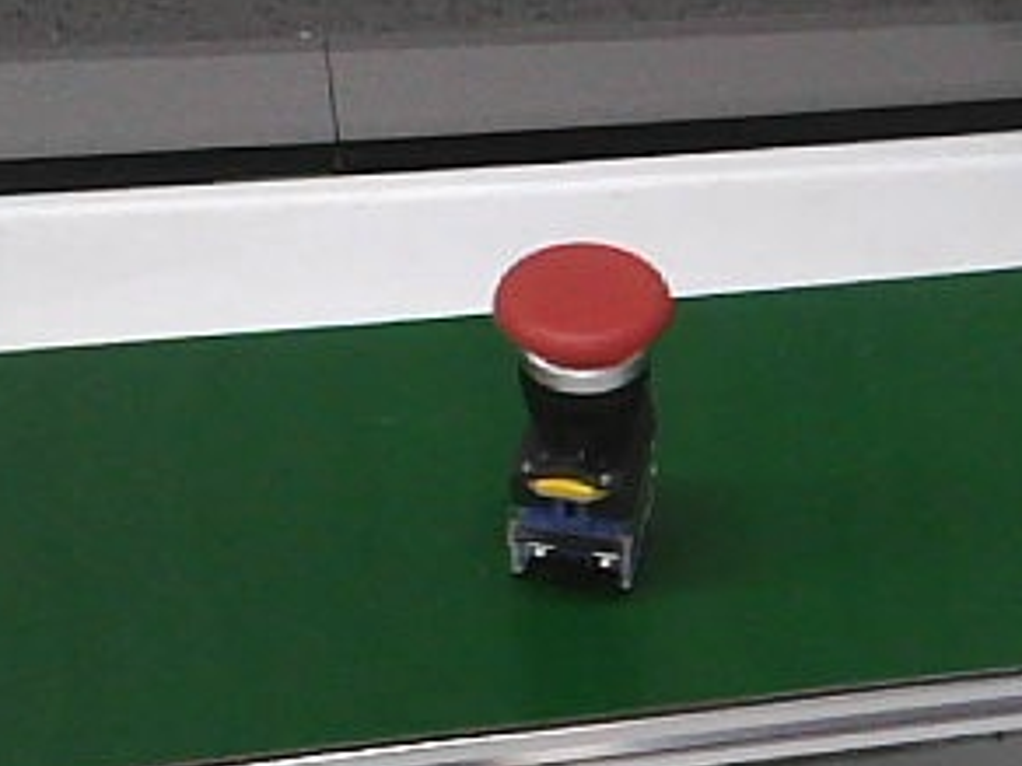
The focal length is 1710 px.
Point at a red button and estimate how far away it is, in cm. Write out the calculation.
Location: (575, 306)
Endpoints: (495, 306), (673, 306)
Size in pixels = 673 − 495 = 178 px
Physical size ≈ 3.7 cm
Depth = focal length × physical size ÷ size in pixels = 1710 × 3.7 ÷ 178 = 35.5 cm
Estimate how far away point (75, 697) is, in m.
0.38
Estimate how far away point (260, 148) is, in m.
0.63
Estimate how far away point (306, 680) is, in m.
0.39
